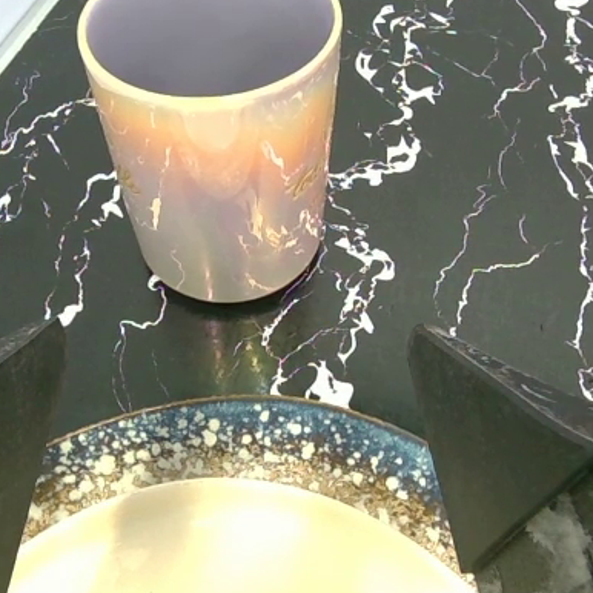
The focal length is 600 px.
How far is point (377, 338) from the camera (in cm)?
25.3
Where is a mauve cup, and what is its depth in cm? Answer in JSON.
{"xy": [211, 43], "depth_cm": 23.7}
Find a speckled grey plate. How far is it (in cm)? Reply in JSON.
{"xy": [317, 447], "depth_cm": 21.2}
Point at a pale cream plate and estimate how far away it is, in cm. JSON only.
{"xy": [221, 552], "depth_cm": 19.9}
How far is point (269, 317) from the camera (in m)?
0.261
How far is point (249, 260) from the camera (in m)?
0.240
